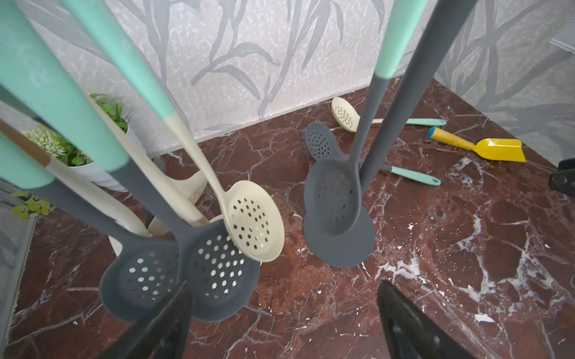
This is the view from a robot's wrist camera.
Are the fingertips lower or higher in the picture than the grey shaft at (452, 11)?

lower

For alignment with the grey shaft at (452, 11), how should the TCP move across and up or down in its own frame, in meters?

0.099 m right, then 0.117 m up

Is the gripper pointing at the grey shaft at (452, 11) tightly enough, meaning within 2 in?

no

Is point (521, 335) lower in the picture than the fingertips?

yes

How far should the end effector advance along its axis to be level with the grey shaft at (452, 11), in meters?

0.087 m

